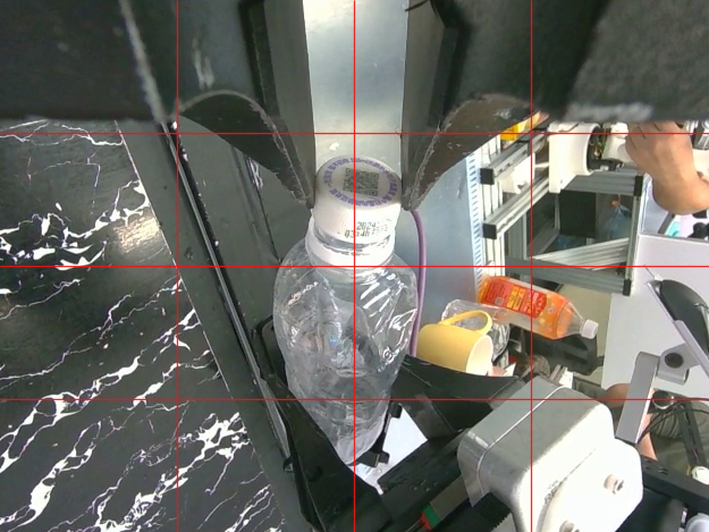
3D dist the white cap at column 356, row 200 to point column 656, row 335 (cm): 251
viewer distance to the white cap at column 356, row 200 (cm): 14
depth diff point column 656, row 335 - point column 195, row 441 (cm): 169
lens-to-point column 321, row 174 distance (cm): 14
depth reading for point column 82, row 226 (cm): 34
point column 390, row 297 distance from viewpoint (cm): 17
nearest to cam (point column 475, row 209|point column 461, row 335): point column 461, row 335
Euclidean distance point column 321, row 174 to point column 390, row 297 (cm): 6
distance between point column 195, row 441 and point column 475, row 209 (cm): 58
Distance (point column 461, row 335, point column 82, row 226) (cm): 53
